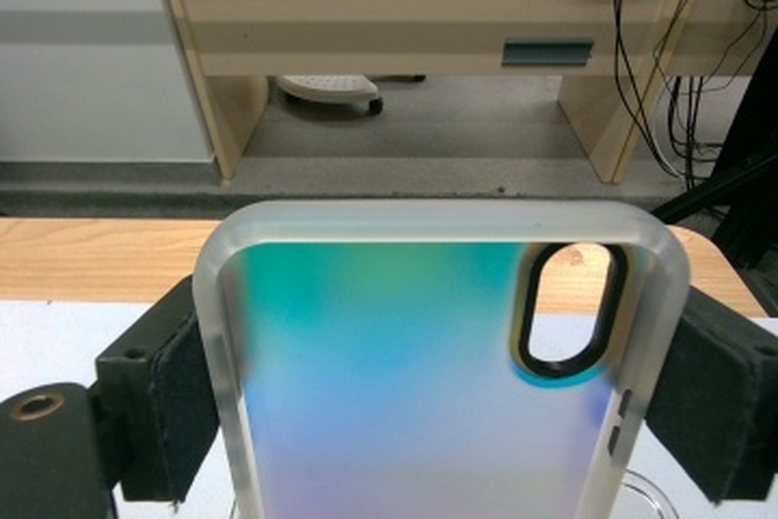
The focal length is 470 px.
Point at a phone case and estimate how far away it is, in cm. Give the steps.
Pixel: (398, 416)
Endpoints: (208, 360), (662, 360)
Apparent size = 662 - 208 = 454 px
True size: about 7.0 cm
Depth = focal length * true size / apparent size = 470 * 7.0 / 454 = 7.2 cm
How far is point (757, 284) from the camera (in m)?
1.111
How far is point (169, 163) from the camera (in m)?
1.403
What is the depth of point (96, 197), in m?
1.411
